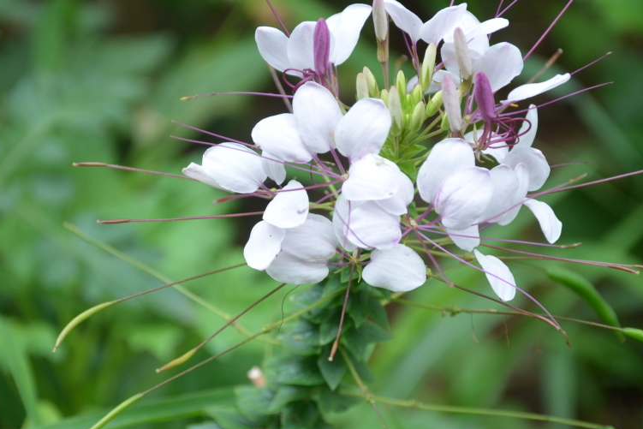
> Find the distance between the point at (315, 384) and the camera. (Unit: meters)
0.182 m
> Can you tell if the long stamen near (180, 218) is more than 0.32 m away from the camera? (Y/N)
N
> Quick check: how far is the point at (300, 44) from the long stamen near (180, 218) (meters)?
0.050 m
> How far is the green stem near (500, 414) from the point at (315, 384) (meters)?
0.051 m
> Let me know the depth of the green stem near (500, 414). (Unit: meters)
0.193 m
